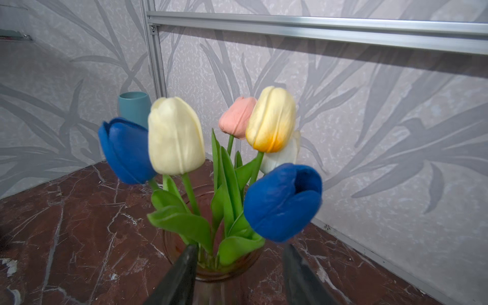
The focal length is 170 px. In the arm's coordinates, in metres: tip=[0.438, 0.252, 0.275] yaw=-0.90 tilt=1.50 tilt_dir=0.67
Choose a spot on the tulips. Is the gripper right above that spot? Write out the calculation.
Tulips: pixel (175, 136)
Where the gripper would land: below the picture
Offset right in the picture ≈ -0.037 m
Offset up in the picture ≈ 0.029 m
Picture right, in the arm's axes = (cos(yaw), sin(yaw)) = (cos(-0.90), sin(-0.90)) = (0.622, -0.783)
Picture up, in the arm's axes = (-sin(yaw), cos(yaw)) = (0.783, 0.622)
Move = offset right × picture right + offset up × picture up = -0.037 × (0.622, -0.783) + 0.029 × (0.783, 0.622) = (0.000, 0.047) m
Target = tip + move = (0.438, 0.252) + (0.000, 0.047) = (0.438, 0.299) m
Distance to move = √(0.000² + 0.047²) = 0.047 m
Lined up (within 0.02 m)? 0.047 ≥ 0.02, so no
